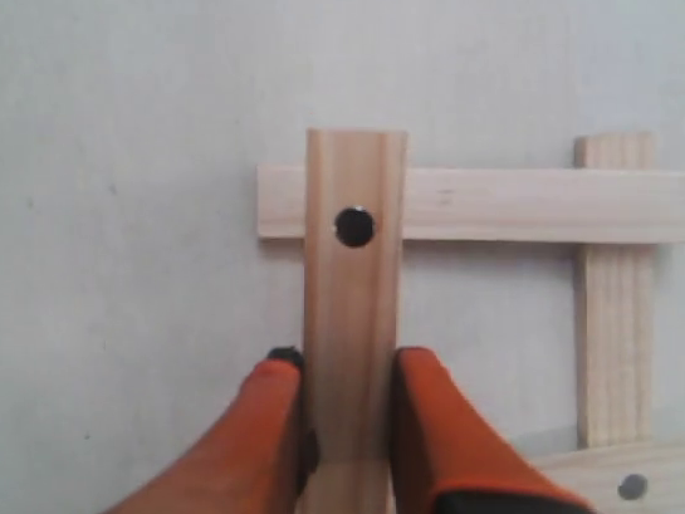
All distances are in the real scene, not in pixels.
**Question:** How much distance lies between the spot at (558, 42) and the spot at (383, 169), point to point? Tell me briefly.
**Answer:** About 8.1 cm.

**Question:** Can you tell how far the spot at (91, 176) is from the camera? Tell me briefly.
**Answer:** 14.6 cm.

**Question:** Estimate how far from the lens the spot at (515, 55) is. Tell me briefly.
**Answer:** Close to 15.3 cm.

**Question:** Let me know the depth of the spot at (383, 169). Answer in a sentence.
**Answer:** I'd estimate 10.1 cm.

